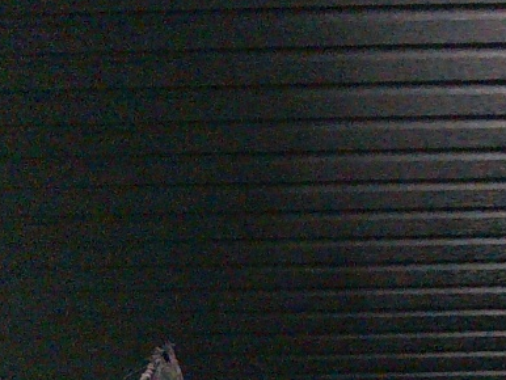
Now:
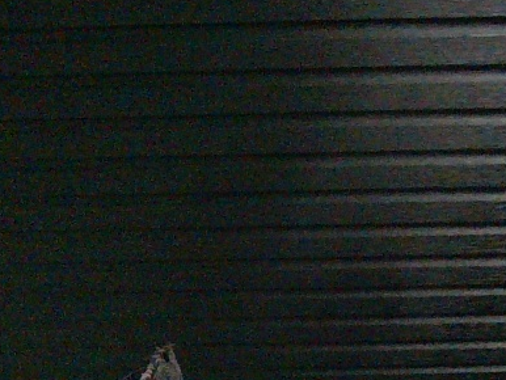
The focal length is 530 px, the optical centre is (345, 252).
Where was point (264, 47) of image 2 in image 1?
[279, 36]
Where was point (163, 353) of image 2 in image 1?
on the gripper
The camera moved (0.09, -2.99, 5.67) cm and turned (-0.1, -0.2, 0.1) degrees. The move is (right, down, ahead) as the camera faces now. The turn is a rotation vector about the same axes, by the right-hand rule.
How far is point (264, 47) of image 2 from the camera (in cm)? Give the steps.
Same point in image 1: (279, 36)
Lens distortion: small
Corrected for the turn = (279, 36) rotated by (0.1, 0.2, -0.1) degrees = (280, 35)
Disparity in x = 280 - 264 = 16 px
Pixels from centre = 280 - 345 = -65 px
Depth = (focal length * move right - pixels from centre * move ahead) / disparity = (530 * 0.09 - (-65) * 5.67) / 16 = (47.7 - (-368.55)) / 16 = 416.25 / 16 = 26.0 cm
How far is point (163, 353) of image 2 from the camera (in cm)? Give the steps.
Same point in image 1: it moves with the camera, so can't triangulate
Depth by eye ~ 10.2 cm
